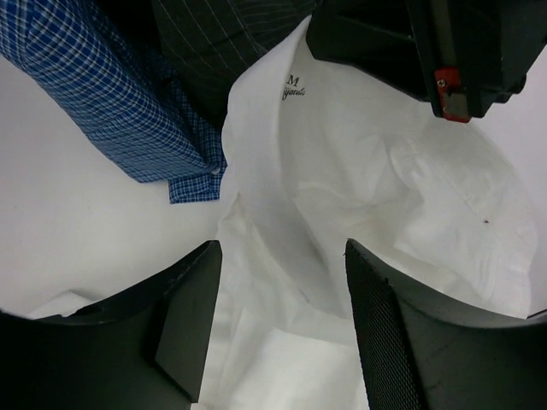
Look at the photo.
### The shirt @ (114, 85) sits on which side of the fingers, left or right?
Left

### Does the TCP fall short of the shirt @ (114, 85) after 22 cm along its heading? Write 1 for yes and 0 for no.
0

